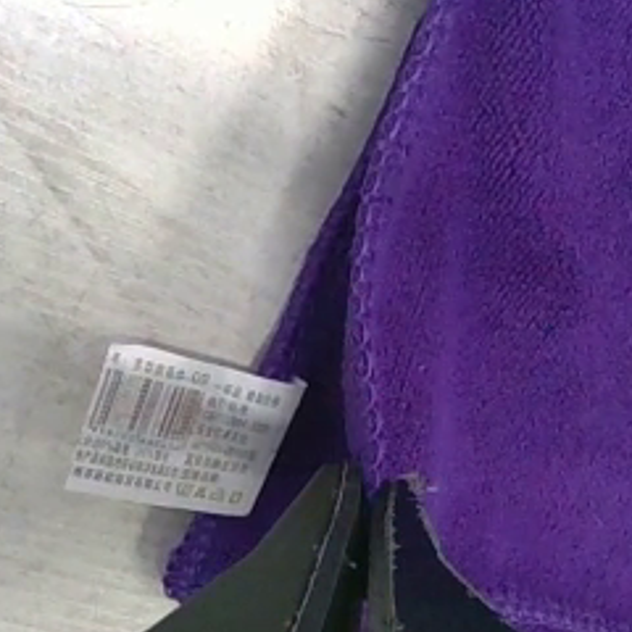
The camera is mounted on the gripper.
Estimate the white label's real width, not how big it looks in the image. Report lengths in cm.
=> 3.1 centimetres.
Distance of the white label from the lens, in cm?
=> 16.2 centimetres.
